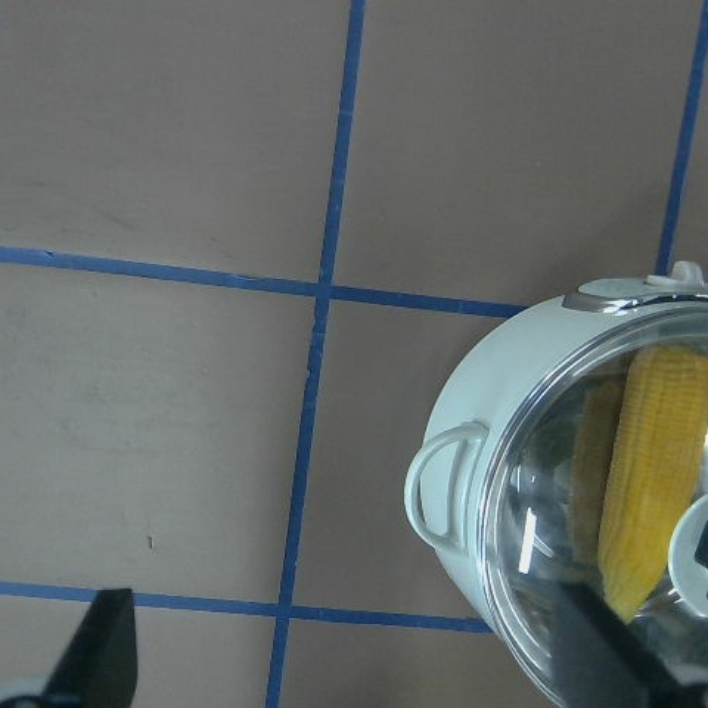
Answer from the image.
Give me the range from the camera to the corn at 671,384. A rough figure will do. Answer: The corn at 671,384 sits about 0.40 m away.
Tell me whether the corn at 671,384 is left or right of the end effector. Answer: Easy: right.
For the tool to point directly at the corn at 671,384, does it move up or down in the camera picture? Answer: Shift up.
